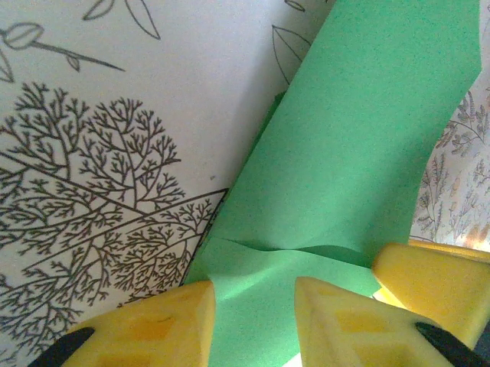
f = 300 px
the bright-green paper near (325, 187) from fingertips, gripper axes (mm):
right 26, up 24, forward 25
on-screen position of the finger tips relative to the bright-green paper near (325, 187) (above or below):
below
